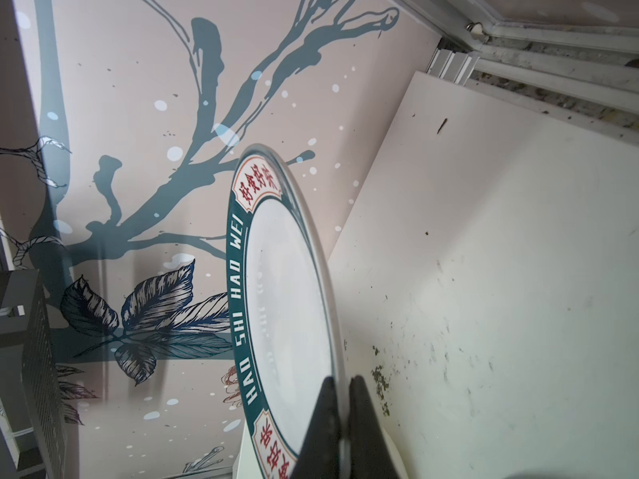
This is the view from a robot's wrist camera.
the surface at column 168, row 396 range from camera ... 63.3 cm
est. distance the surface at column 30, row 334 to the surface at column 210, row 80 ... 30.7 cm
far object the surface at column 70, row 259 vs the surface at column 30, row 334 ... The surface at column 70, row 259
